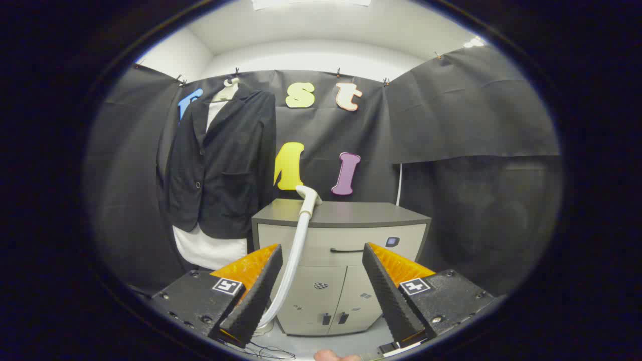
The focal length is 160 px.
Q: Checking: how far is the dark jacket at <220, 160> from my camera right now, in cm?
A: 43.8 centimetres
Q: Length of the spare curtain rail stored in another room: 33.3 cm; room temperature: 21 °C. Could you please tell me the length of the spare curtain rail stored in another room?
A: The spare curtain rail is 33.3 cm long.
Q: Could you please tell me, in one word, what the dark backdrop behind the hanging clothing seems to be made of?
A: Fabric
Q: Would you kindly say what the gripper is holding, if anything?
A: The gripper doesn't appear to be holding anything between its jaws.
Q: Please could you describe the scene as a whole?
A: A gripper with black and orange jaws faces a grey cabinet in a space lined with black curtains. A dark jacket hangs on the left, and several colourful letter shapes are fixed to the backdrop. A white hose or tube with an angled head leans against the front of the cabinet.
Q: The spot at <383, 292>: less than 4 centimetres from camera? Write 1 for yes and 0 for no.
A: 0
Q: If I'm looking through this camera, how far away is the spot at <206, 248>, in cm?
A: 41.8 centimetres
